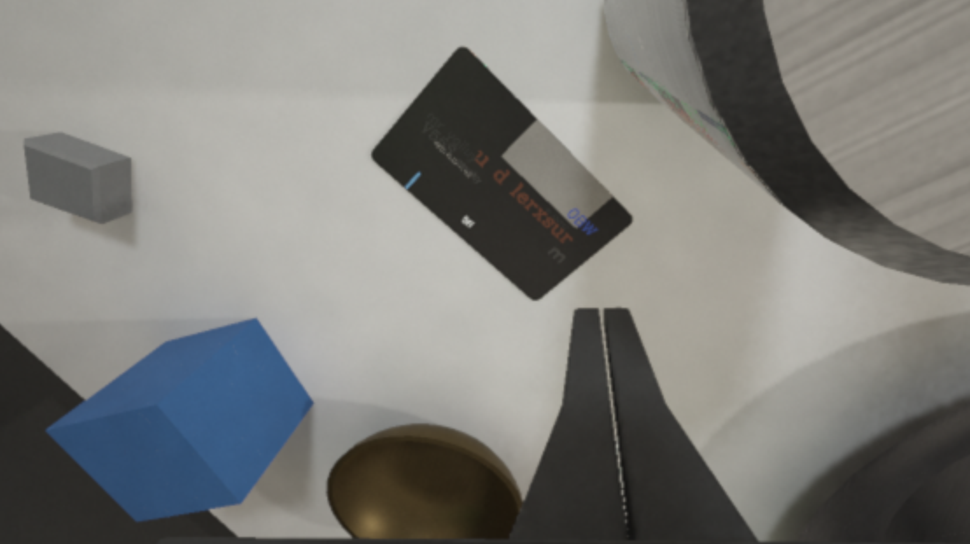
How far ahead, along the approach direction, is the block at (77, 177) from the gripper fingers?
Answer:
0.067 m.
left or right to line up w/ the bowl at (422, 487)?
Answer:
Left.
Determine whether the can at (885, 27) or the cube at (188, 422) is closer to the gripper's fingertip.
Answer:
The can.
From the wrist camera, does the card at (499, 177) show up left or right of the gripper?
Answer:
Left.
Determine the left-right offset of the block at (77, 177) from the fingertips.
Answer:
Left 0.180 m.
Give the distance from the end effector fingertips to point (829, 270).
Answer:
0.117 m.
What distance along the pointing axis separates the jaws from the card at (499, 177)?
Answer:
0.073 m.
